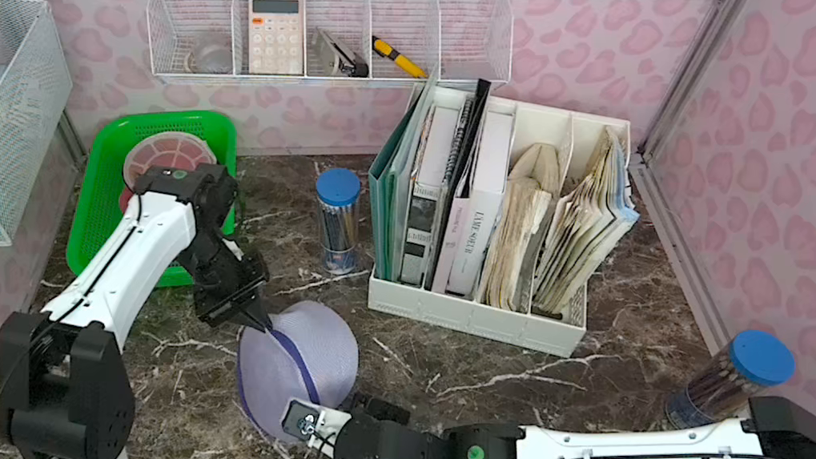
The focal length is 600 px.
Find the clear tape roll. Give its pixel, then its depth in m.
(213, 58), 0.953 m
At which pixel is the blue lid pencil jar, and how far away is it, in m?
(339, 189), 0.904 m
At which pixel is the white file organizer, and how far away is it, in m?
(504, 212), 0.871 m
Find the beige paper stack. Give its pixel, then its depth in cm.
(506, 282), 89.4 cm
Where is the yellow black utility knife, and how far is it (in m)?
(380, 46), 1.011 m
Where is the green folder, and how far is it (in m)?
(389, 169), 0.766 m
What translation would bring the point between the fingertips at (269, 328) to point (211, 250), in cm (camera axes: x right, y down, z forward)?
-5.8, -11.4, -10.4
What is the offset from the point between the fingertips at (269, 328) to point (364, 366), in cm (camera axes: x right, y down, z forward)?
13.6, 8.5, 12.0
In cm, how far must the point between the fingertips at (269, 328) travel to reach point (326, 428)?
22.1
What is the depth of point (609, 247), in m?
0.844
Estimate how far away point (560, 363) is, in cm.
93.6
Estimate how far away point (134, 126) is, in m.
1.170
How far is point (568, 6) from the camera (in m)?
1.032
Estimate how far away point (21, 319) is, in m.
0.484
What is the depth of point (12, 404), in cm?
48.6
